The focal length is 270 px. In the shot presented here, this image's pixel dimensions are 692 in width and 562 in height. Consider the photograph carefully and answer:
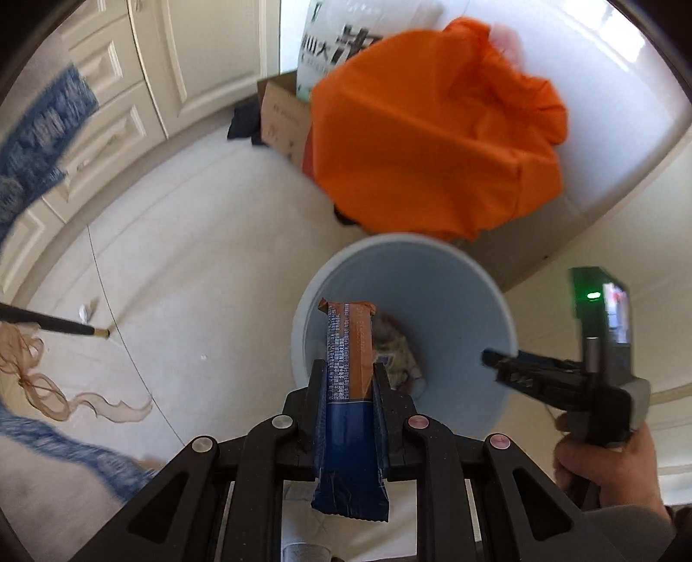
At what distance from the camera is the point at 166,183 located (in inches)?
23.29

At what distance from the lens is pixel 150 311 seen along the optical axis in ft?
1.564

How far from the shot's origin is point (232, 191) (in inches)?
23.68

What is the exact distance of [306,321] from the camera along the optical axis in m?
0.239

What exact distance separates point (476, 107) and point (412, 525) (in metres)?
0.717

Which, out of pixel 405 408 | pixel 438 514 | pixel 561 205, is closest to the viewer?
pixel 438 514

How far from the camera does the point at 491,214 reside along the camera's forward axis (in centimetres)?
24.3

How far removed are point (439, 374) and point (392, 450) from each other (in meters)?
0.379

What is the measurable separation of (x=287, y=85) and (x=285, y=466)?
689mm

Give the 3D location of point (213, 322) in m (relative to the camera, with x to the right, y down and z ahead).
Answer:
(-0.265, 0.037, 0.492)

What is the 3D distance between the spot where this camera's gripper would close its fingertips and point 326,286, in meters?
0.139

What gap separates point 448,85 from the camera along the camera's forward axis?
22.9 cm

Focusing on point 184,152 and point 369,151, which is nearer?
point 369,151

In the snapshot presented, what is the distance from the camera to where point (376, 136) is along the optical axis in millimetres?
238

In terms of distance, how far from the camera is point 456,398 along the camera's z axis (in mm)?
344

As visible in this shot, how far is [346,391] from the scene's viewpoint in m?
0.106

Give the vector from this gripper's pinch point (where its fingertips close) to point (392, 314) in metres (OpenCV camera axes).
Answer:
(0.074, -0.018, 0.312)

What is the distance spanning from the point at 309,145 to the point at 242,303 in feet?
1.218

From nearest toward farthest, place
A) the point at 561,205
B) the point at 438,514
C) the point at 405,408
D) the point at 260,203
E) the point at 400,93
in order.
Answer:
1. the point at 438,514
2. the point at 405,408
3. the point at 400,93
4. the point at 561,205
5. the point at 260,203

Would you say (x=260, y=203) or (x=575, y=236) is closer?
(x=575, y=236)

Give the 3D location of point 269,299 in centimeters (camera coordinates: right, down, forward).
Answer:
(-15.5, -0.9, 52.2)

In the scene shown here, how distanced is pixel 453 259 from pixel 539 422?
1.748 ft

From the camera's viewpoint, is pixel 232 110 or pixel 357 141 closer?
pixel 357 141

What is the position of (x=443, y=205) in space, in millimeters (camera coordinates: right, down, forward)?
(101, -104, 263)

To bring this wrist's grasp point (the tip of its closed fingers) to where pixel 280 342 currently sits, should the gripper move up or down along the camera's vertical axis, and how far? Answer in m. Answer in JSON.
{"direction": "down", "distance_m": 0.037}

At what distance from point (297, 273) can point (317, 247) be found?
73 mm

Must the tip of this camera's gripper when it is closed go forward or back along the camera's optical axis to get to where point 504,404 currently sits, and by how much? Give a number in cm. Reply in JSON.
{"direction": "forward", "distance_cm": 11.1}
